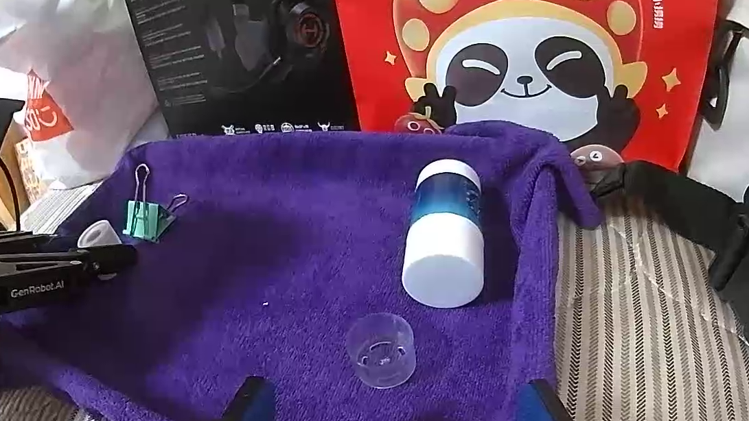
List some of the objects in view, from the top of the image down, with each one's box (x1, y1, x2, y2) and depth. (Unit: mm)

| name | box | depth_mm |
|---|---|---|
| white bottle | [402, 159, 484, 309] | 174 |
| teal binder clip | [124, 163, 188, 242] | 258 |
| clear plastic cup | [346, 313, 416, 389] | 181 |

